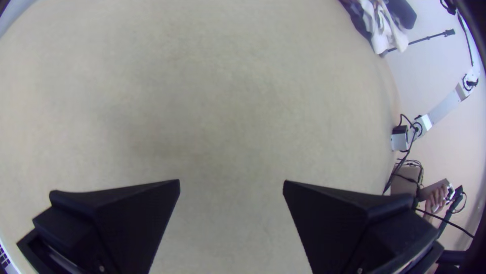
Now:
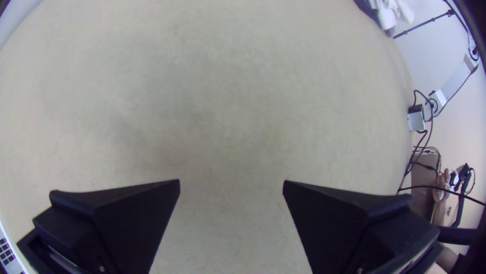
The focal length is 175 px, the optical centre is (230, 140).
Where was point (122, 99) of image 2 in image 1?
[124, 136]
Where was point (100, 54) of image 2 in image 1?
[97, 82]
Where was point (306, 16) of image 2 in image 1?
[304, 45]
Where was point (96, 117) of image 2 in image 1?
[99, 153]
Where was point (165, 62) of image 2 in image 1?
[166, 99]
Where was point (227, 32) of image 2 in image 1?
[227, 66]
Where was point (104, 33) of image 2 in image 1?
[100, 57]
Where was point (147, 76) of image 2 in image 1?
[148, 114]
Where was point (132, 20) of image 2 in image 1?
[130, 44]
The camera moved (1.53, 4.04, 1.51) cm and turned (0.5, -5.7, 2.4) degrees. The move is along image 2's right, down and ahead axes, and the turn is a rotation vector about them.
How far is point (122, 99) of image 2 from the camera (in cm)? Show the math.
Same point in image 1: (124, 136)
Lens distortion: too large to triangulate
Depth by eye ≈ 13.8 cm
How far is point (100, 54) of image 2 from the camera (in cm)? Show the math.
Same point in image 1: (97, 82)
Lens distortion: too large to triangulate
Depth by eye ≈ 13.2 cm
